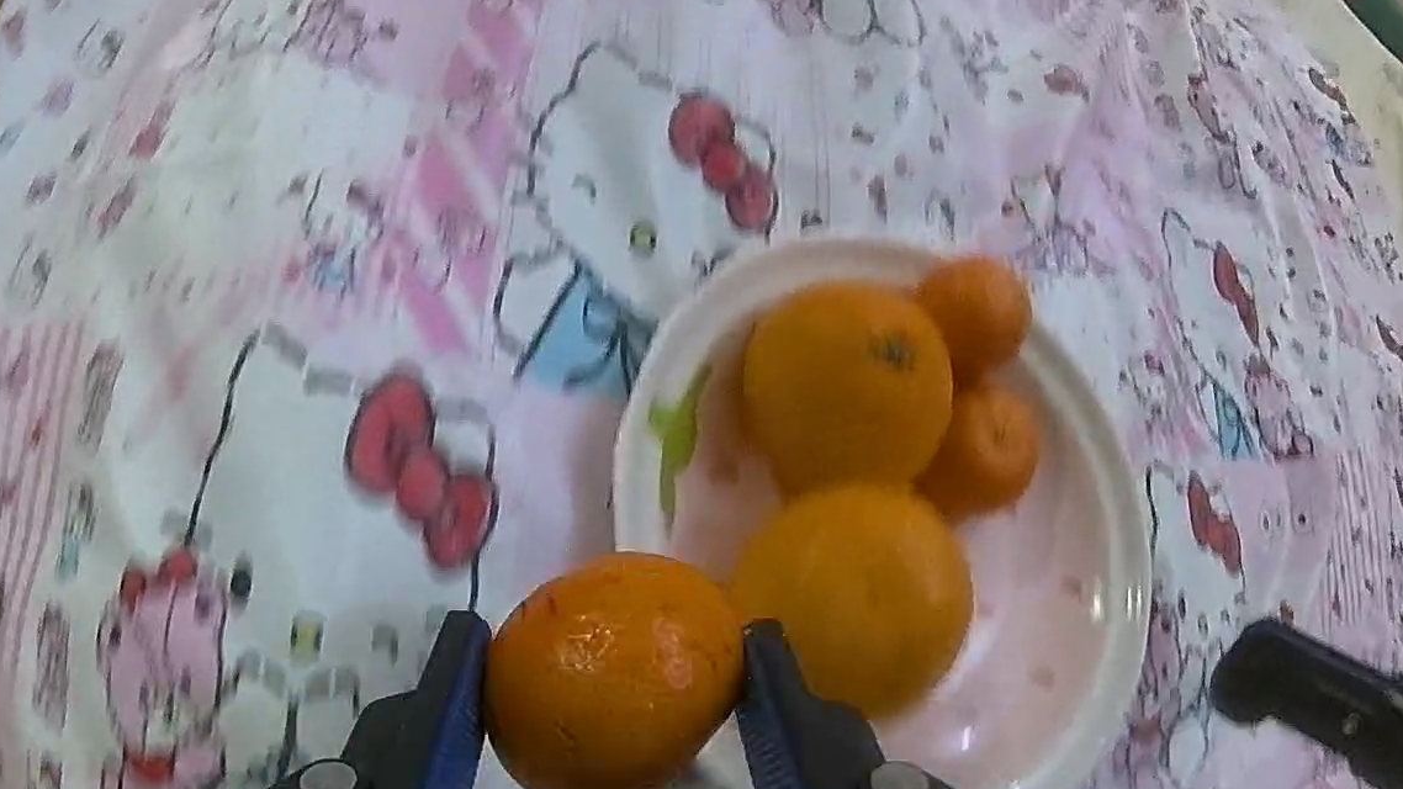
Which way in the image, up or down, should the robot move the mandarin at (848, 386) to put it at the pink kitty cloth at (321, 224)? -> up
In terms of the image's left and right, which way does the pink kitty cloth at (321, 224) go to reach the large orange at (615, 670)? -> right
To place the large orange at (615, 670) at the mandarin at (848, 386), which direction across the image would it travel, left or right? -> right
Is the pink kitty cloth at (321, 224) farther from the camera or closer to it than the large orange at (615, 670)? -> farther
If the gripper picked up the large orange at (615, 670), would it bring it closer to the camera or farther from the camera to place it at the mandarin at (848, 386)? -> farther
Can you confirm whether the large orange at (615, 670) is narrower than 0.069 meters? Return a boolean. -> true
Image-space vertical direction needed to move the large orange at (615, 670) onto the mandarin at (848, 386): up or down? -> up
